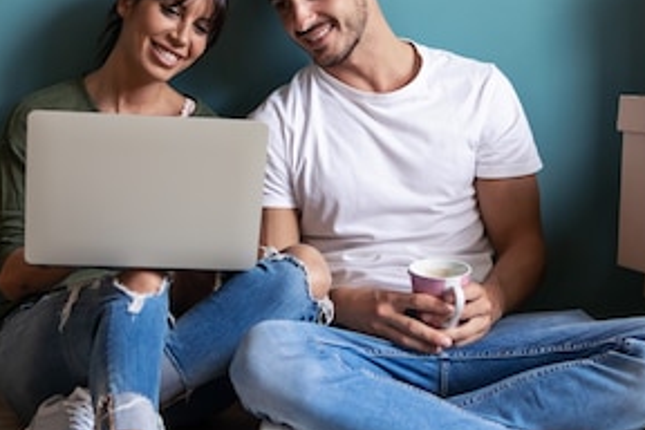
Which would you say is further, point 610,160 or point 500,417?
point 610,160

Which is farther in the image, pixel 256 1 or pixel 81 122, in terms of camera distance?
pixel 256 1

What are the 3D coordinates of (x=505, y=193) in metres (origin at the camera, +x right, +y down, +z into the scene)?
(0.31, -0.04, 2.23)

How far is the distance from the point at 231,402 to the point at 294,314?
31 cm

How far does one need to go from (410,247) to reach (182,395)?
46cm

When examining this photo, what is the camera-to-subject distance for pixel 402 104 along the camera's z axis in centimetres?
219

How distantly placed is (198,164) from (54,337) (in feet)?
1.31

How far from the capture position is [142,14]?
84.5 inches

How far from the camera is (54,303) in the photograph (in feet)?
6.28

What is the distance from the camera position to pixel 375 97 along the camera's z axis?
219 cm

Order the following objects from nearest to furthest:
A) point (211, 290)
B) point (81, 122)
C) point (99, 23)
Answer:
point (81, 122)
point (211, 290)
point (99, 23)

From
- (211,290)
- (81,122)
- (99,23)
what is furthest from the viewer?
(99,23)

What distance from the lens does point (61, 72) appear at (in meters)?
2.35

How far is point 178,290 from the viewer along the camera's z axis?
2049mm

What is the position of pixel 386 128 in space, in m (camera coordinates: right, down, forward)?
(0.11, -0.14, 2.19)

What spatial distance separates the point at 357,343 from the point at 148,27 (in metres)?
0.63

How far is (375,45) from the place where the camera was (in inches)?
87.3

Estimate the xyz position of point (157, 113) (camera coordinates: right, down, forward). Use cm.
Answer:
(-28, -18, 225)

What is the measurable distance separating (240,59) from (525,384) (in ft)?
2.76

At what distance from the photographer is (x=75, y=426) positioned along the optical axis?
6.14 ft

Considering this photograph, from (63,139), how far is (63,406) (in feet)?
1.48

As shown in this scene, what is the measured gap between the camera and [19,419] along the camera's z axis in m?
2.22
